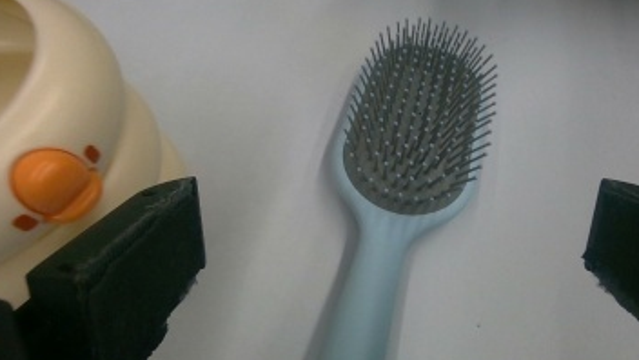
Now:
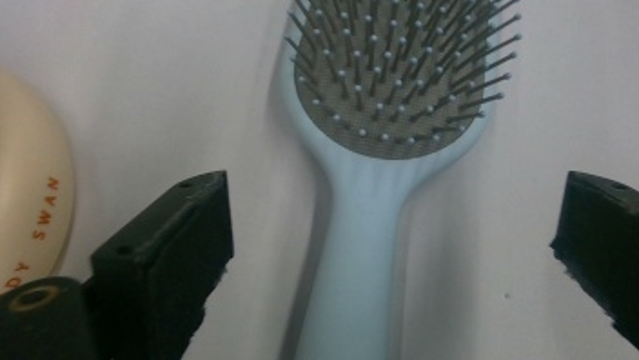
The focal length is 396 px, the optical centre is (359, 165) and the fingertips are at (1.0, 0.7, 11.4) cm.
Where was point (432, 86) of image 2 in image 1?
[433, 168]
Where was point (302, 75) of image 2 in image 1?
[351, 152]
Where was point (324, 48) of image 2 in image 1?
[366, 137]
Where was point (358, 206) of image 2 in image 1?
[376, 246]
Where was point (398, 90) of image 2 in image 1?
[410, 168]
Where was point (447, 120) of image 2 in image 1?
[442, 192]
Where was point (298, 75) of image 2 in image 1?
[348, 152]
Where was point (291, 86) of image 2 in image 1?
[340, 159]
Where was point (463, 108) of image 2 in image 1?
[453, 185]
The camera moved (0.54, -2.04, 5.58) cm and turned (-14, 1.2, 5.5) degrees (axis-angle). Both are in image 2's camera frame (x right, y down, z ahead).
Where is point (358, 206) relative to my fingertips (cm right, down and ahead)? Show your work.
Same point in image 1: (376, 246)
Lens distortion: small
Corrected for the turn = (376, 246) rotated by (14, -1.2, -5.5) degrees = (370, 147)
Disparity in y = 147 - 206 = -59 px
Pixels from centre = 147 - 165 = -18 px
Depth = (focal length * move down - pixels from centre * move ahead) / disparity = (396 * (-2.04) - (-18) * 5.58) / (-59) = (-807.84 - (-100.44)) / (-59) = -707.4 / (-59) = 12.0 cm
Right of the camera = (x - centre x) * depth / focal length = (358 - 359) * 12.0 / 396 = 0.0 cm
Down from the camera = (y - centre y) * depth / focal length = (206 - 165) * 12.0 / 396 = 1.2 cm
From the fingertips = (right, down, depth) - fingertips = (0.0, 1.2, 12.0) - (1.0, 0.7, 11.4) = (-1.0, 0.5, 0.6) cm
Is that point where the fingertips would close? yes
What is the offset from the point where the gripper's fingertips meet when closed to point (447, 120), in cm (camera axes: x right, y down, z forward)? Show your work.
Same point in image 1: (442, 192)
Lens distortion: small
Corrected for the turn = (442, 192) rotated by (14, -1.2, -5.5) degrees = (432, 87)
Disparity in y = 87 - 120 = -33 px
Pixels from centre = 87 - 165 = -78 px
Depth = (focal length * move down - pixels from centre * move ahead) / disparity = (396 * (-2.04) - (-78) * 5.58) / (-33) = (-807.84 - (-435.24)) / (-33) = -372.6 / (-33) = 11.3 cm
Right of the camera = (x - centre x) * depth / focal length = (447 - 359) * 11.3 / 396 = 2.5 cm
Down from the camera = (y - centre y) * depth / focal length = (120 - 165) * 11.3 / 396 = -1.3 cm
From the fingertips = (right, down, depth) - fingertips = (2.5, -1.3, 11.3) - (1.0, 0.7, 11.4) = (1.5, -2.0, -0.1) cm
Is that point where the fingertips would close? no
